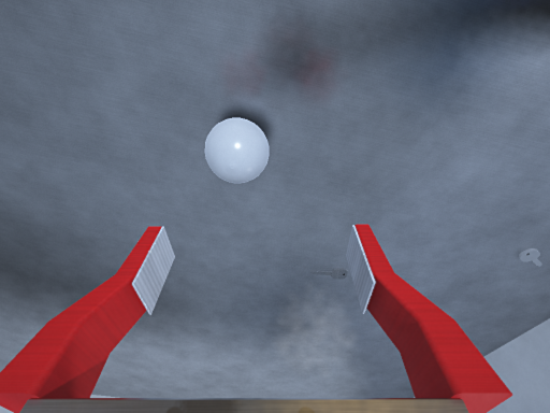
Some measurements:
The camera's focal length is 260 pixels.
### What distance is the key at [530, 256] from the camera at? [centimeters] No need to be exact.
33 cm.

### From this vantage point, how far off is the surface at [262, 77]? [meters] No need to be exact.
0.22 m.

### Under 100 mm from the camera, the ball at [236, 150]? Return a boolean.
False

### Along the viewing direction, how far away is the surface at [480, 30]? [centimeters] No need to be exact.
19 cm.

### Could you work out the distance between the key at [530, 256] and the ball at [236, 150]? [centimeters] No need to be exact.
40 cm.

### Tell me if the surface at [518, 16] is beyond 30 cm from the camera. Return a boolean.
False

